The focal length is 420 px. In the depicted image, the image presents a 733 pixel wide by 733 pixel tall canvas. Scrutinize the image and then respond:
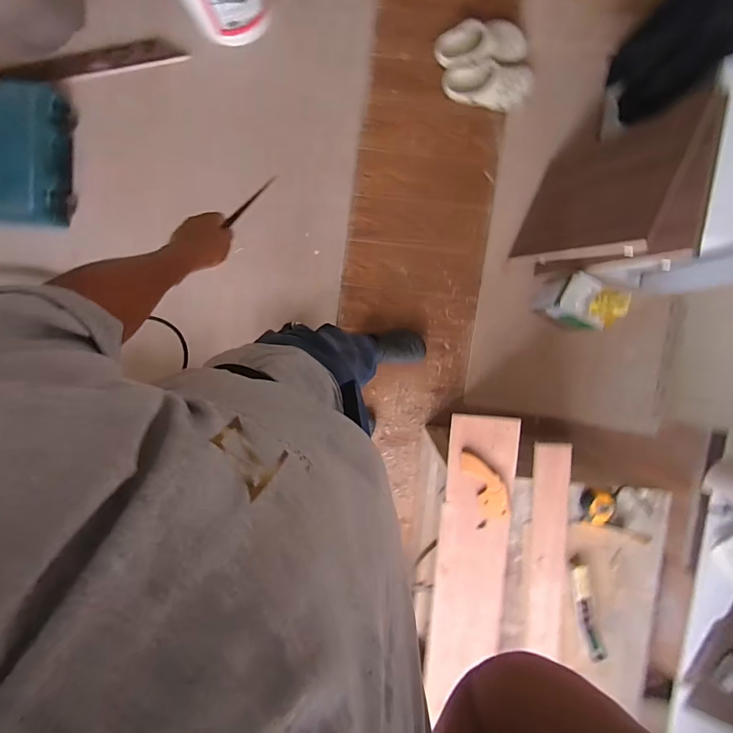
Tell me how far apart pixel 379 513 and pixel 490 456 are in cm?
64.8

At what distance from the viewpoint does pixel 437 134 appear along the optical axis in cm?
134.5

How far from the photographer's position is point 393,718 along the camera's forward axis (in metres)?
0.220

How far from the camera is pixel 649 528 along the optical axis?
936 mm

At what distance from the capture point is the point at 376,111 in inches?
52.95

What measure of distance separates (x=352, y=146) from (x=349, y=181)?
114 mm

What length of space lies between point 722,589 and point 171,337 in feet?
3.514

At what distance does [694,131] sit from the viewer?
34.03 inches

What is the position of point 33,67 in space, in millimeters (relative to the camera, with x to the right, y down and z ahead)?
(-990, -888, 1244)

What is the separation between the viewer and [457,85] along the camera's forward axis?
4.242 ft

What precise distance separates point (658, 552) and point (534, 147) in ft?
3.863

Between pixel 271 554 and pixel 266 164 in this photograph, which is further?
pixel 266 164

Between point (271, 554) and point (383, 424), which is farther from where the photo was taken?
point (383, 424)

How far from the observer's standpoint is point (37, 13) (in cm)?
129.4

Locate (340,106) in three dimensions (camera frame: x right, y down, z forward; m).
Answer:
(-0.085, -0.839, 1.349)

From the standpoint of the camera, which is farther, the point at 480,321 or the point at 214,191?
the point at 480,321

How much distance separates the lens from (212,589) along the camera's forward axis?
0.152 m

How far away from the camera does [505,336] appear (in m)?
1.421

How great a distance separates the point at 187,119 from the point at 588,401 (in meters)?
1.551

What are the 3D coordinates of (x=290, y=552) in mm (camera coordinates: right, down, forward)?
(-34, 84, 188)

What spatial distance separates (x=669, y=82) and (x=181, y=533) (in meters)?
1.427

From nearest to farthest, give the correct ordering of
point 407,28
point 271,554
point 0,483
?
1. point 0,483
2. point 271,554
3. point 407,28

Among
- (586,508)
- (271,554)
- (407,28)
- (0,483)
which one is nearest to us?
(0,483)
